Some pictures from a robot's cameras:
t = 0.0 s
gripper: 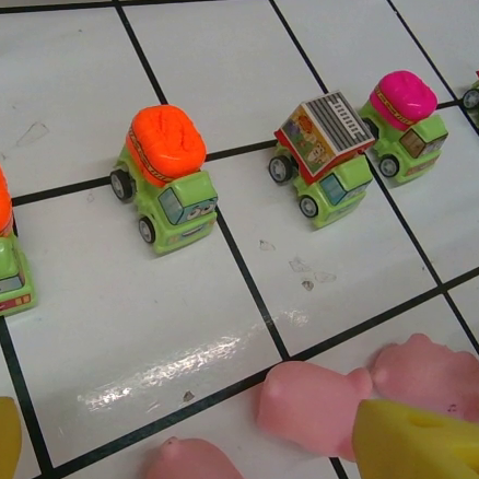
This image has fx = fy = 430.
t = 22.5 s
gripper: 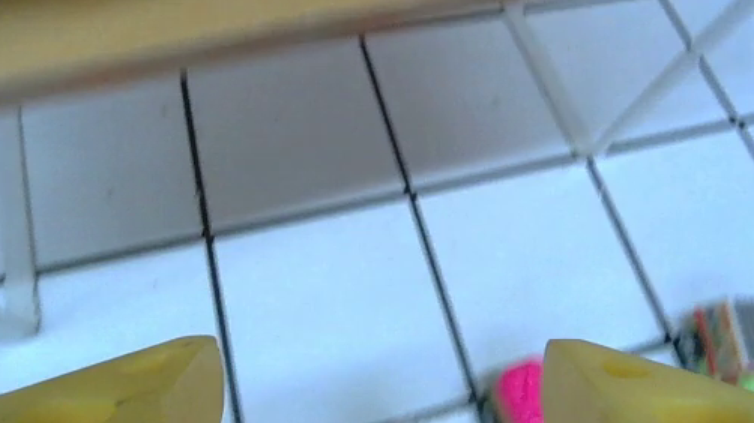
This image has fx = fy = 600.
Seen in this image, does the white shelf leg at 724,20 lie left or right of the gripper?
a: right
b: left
a
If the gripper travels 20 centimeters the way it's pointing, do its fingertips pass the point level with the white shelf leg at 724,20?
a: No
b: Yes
b
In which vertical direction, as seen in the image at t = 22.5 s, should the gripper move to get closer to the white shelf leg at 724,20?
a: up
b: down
a
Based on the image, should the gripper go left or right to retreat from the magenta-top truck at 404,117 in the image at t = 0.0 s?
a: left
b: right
a
